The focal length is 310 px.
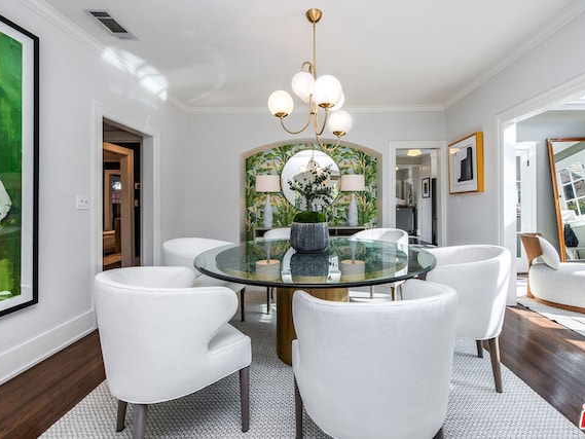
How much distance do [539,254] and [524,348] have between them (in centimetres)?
140

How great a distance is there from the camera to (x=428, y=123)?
14.2ft

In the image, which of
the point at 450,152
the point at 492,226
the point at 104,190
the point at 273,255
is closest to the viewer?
the point at 273,255

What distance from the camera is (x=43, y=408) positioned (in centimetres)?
167

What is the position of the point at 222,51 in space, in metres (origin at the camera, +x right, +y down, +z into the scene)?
(-0.62, -1.50, 2.81)

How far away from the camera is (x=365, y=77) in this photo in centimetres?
333

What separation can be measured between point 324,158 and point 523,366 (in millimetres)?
3712

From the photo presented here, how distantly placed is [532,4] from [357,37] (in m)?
1.20

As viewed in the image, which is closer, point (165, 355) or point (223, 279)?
point (165, 355)

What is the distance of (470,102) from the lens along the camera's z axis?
3.67 meters

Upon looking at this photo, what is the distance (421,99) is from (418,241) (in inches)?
184

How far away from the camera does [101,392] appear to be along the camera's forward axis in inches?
71.1

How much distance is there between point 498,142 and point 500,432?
2.74m

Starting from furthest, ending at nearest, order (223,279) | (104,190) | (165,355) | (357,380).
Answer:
(104,190) → (223,279) → (165,355) → (357,380)

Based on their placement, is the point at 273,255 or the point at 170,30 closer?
the point at 273,255

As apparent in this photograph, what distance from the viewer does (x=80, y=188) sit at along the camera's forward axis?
253 cm

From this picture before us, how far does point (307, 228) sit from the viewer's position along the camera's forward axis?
2.05 m

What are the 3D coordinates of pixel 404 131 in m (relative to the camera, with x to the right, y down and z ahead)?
(1.58, -1.24, 4.36)

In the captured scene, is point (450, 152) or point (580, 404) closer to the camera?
point (580, 404)

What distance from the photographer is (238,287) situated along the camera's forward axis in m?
2.47

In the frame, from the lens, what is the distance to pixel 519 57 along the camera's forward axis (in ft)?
9.17

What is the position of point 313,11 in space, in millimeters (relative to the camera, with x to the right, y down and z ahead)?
(144, -1436, 2155)

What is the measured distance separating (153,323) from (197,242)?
1.64 metres
